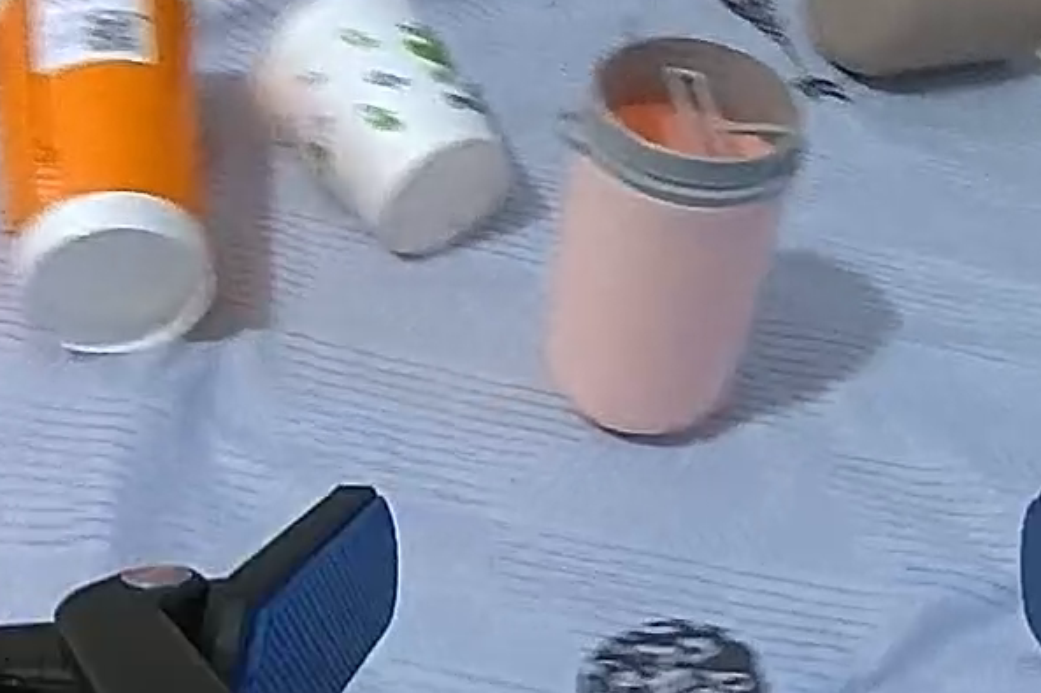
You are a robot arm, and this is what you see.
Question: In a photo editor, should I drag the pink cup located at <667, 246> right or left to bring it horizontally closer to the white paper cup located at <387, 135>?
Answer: left

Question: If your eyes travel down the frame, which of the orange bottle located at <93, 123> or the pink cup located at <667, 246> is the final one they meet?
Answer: the pink cup

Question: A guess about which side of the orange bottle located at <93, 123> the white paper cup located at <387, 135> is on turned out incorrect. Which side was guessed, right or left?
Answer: left

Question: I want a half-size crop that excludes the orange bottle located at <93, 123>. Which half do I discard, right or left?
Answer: left

